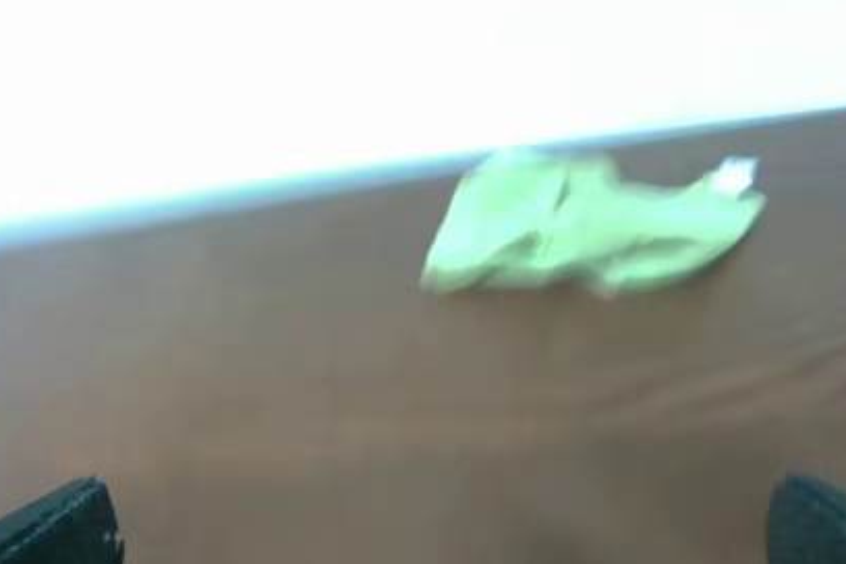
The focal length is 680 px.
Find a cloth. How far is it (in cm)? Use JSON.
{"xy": [546, 222], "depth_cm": 49.7}
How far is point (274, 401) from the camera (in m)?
0.409
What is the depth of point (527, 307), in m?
0.443
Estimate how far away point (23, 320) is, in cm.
54.1
